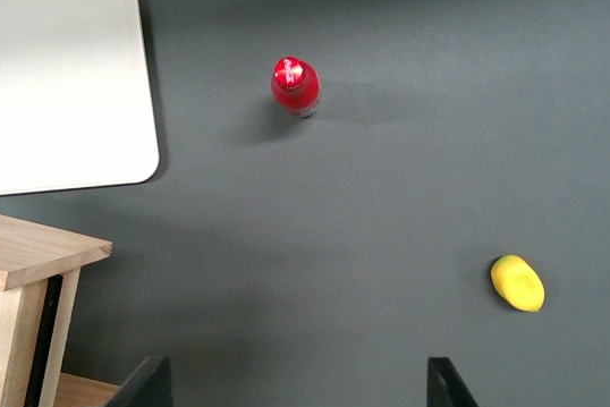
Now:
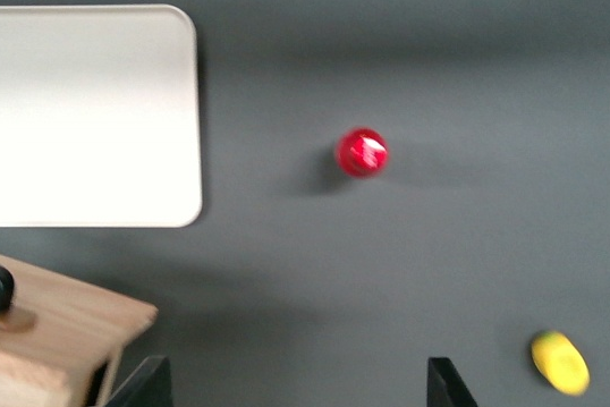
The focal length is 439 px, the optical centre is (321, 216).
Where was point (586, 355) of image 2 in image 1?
[540, 272]
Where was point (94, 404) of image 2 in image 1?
[54, 326]
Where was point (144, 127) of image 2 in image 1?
[99, 90]
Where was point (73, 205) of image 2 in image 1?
[39, 171]
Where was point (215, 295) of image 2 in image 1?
[182, 246]
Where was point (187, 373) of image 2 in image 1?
[163, 324]
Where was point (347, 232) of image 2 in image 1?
[301, 175]
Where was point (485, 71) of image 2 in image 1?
[419, 7]
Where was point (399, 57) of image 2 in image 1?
[334, 1]
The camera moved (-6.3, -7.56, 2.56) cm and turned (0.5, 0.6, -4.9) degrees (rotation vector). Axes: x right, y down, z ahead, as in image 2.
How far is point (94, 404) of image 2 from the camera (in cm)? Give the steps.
In image 1: (54, 326)
Lens distortion: small
With the camera's turn undone = (54, 326) rotated by (-0.5, -0.6, 4.9) degrees = (38, 307)
Shift in y = 307 - 404 = -97 px
Pixels from centre = 307 - 216 = 91 px
Depth = (focal length * move down - pixels from centre * move ahead) / shift = (439 * (-7.56) - 91 * 2.56) / (-97) = (-3318.84 - 232.96) / (-97) = -3551.8 / (-97) = 36.6 cm
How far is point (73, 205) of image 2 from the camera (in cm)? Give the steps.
In image 1: (39, 171)
Lens distortion: small
With the camera's turn undone = (39, 171) rotated by (-0.5, -0.6, 4.9) degrees = (38, 150)
Shift in y = 150 - 205 = -55 px
Pixels from centre = 150 - 216 = -66 px
Depth = (focal length * move down - pixels from centre * move ahead) / shift = (439 * (-7.56) - (-66) * 2.56) / (-55) = (-3318.84 - (-168.96)) / (-55) = -3149.88 / (-55) = 57.3 cm
